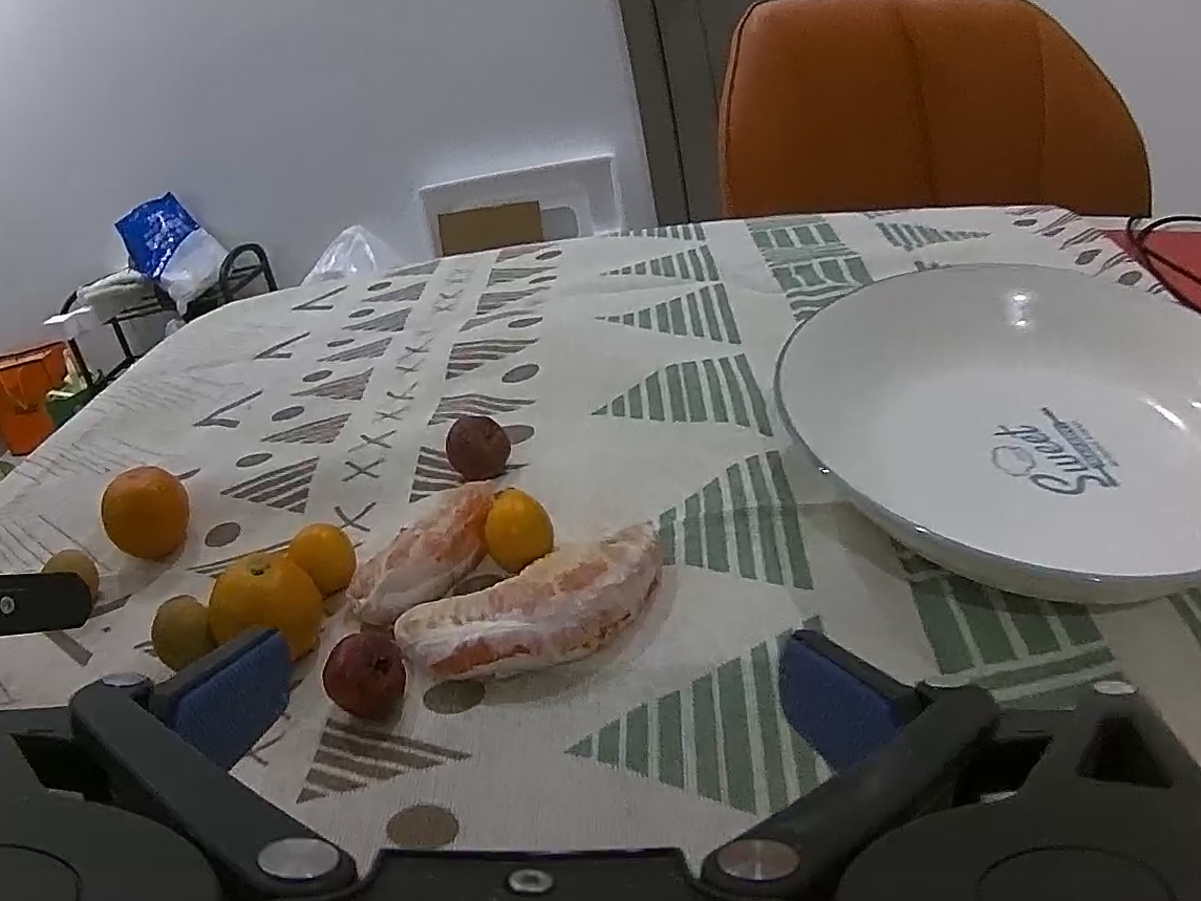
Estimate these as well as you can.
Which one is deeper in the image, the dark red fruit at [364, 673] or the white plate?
The white plate is more distant.
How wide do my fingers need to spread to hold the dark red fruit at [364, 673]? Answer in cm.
2.4 cm
